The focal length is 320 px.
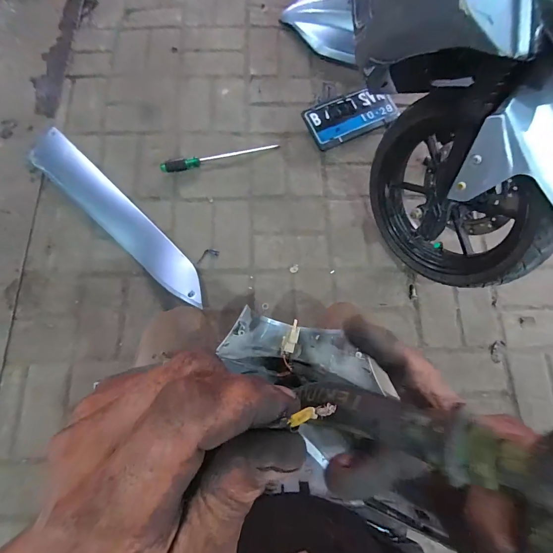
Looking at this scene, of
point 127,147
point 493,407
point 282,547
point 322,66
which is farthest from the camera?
point 322,66

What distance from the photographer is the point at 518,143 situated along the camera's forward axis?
450 millimetres

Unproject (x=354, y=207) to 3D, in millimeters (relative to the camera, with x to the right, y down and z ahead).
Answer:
(219, -194, 887)

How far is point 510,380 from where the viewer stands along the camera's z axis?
2.571ft

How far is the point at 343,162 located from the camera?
3.057 ft

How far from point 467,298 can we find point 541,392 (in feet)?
0.917

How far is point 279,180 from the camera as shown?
35.64 inches

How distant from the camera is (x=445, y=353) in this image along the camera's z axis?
0.803 meters

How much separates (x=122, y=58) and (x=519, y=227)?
48.41 inches

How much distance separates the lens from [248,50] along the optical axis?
1.031 m

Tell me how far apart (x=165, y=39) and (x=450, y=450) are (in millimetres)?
1331

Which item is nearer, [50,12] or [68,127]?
[68,127]

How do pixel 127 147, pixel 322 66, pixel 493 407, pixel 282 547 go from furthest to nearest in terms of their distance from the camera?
1. pixel 322 66
2. pixel 127 147
3. pixel 493 407
4. pixel 282 547

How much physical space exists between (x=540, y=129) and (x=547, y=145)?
2.5 cm

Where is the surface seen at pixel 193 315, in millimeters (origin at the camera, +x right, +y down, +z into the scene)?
(-127, 61, 489)

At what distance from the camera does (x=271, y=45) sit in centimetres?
104.4

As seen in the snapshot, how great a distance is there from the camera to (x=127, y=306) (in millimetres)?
805

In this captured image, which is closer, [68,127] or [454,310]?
[454,310]

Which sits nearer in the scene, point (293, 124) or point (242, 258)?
point (242, 258)

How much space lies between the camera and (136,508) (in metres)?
0.079

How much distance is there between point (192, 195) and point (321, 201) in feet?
1.204

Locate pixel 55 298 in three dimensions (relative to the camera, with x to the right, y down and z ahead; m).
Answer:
(-0.568, 0.057, 0.813)

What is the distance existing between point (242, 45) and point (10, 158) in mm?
775
